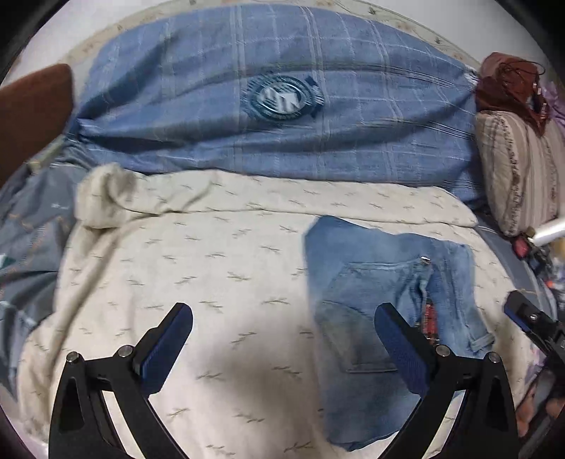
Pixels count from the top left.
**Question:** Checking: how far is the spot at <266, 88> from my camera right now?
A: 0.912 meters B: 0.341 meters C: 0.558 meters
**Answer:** B

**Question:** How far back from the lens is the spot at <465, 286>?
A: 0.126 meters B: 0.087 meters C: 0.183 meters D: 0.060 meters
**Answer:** C

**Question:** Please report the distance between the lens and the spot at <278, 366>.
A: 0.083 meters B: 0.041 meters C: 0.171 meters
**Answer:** C

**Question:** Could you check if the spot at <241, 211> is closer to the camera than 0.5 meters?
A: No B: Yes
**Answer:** B

